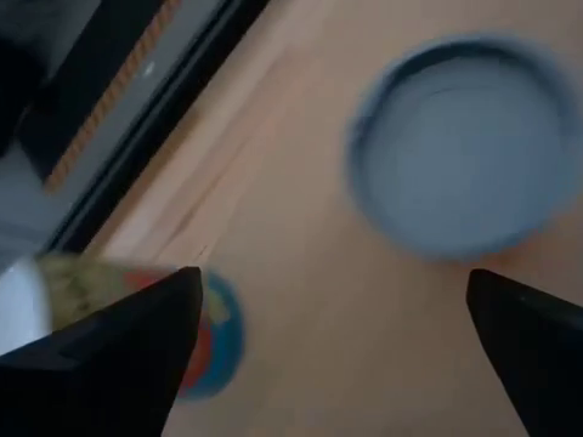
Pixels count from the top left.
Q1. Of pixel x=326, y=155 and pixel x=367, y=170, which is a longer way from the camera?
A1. pixel x=326, y=155

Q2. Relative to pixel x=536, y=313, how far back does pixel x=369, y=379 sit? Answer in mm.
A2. 85

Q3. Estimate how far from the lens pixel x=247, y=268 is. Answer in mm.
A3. 201

